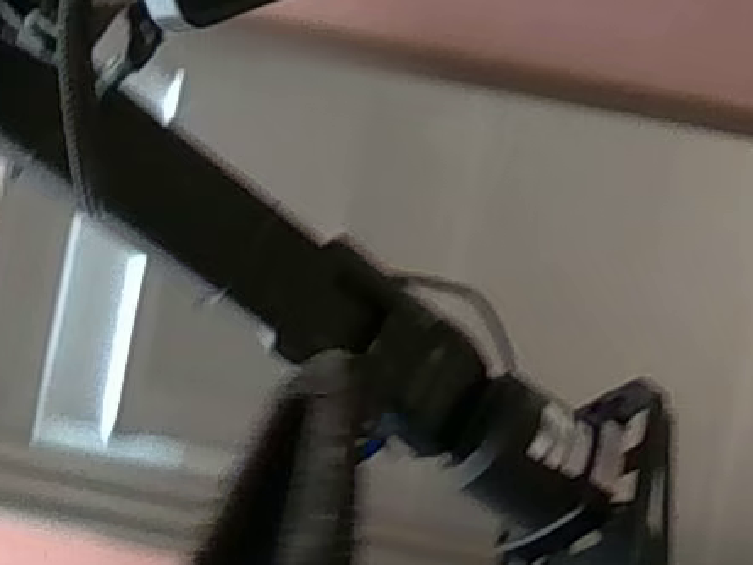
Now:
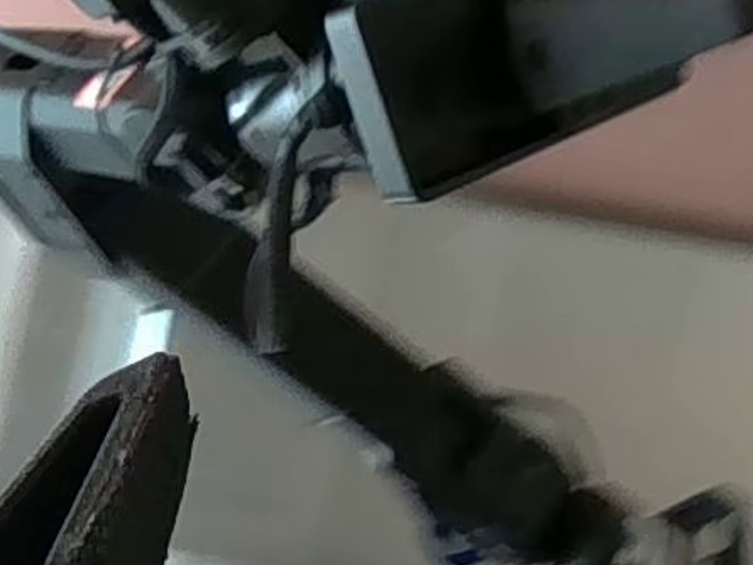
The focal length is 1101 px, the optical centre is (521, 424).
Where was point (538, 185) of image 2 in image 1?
[485, 54]
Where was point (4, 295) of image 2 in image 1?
out of view
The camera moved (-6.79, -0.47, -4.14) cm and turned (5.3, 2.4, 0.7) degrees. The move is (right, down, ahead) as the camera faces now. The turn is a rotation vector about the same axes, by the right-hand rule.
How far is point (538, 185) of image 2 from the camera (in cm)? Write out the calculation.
Match in image 1: (485, 54)
Lens distortion: small
With the camera's turn undone = (485, 54) rotated by (-5.3, -2.4, -0.7) degrees = (436, 164)
Shift in x = 436 - 538 = -102 px
Pixels from centre = 436 - 521 = -85 px
Depth = (focal length * move right - pixels from centre * move ahead) / shift = (1101 * (-6.79) - (-85) * (-4.14)) / (-102) = (-7475.79 - 351.9) / (-102) = -7827.69 / (-102) = 76.7 cm
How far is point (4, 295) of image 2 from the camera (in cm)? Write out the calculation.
Match in image 1: out of view, so can't triangulate
Depth by eye ≈ 121.5 cm
